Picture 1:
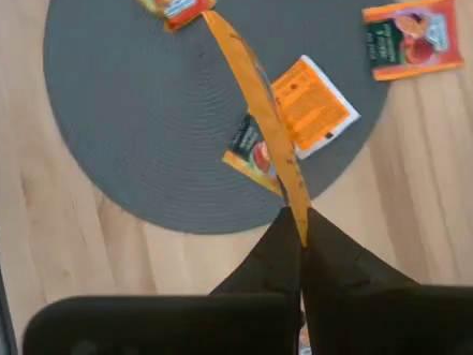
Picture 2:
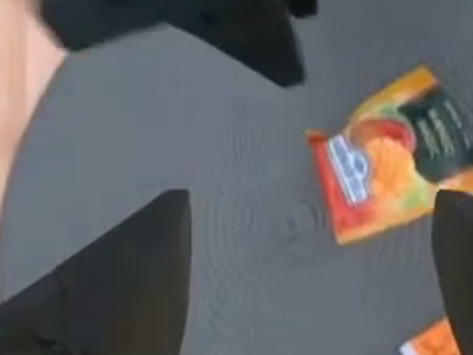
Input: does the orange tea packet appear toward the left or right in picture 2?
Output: right
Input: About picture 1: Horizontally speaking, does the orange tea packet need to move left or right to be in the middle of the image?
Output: left
